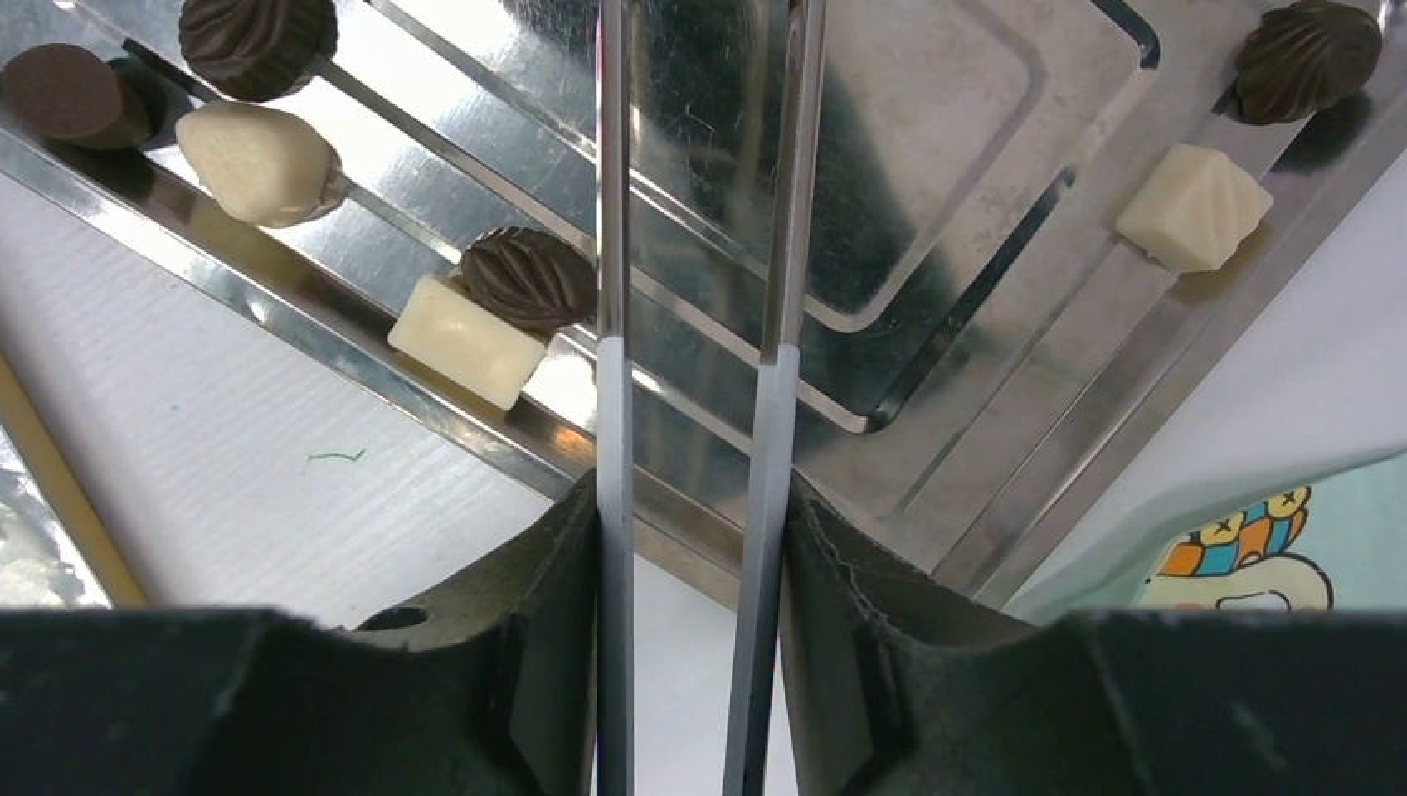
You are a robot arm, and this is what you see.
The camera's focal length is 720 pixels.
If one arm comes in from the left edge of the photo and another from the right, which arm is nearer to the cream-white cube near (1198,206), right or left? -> right
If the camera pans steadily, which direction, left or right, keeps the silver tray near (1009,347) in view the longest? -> right
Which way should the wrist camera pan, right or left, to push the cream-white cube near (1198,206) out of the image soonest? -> left
